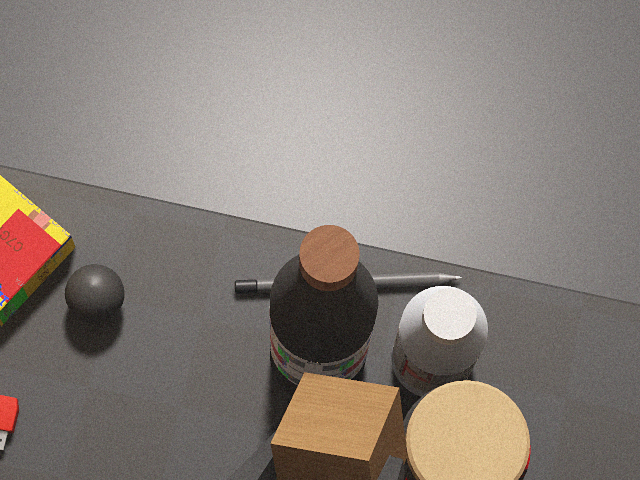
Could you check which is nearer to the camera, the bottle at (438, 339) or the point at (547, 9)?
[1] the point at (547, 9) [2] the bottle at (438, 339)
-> 2
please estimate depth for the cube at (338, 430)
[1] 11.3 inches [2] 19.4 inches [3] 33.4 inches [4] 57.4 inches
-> 3
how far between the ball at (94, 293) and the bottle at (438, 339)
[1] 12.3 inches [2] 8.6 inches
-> 2
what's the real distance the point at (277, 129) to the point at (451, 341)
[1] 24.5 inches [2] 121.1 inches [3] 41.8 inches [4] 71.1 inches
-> 3
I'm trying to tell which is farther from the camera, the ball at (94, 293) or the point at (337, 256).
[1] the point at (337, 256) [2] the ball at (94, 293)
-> 2
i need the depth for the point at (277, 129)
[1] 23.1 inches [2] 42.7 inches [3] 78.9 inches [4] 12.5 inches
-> 3
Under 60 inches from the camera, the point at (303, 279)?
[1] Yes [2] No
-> 1
